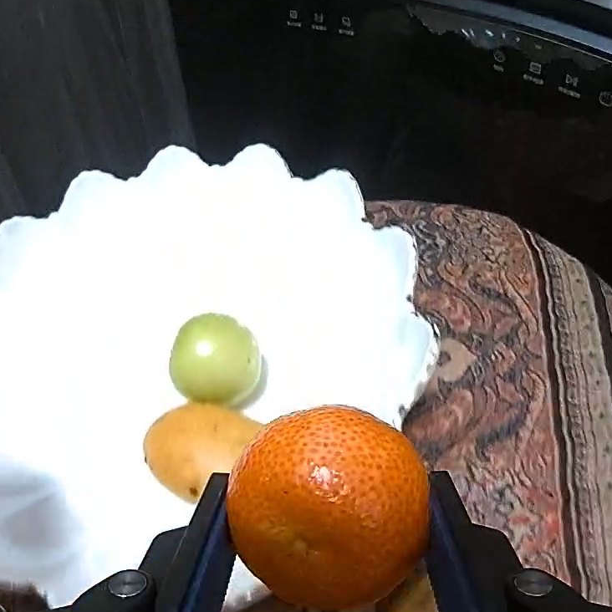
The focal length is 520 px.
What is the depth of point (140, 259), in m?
0.32
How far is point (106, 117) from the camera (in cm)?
51.5
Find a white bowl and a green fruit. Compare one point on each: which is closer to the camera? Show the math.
White bowl: at (43, 387), depth ≈ 27.9 cm
Green fruit: at (216, 353), depth ≈ 24.5 cm
Compare the depths: 24.5 < 27.9
Closer to the camera: green fruit
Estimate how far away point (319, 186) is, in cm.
29.2
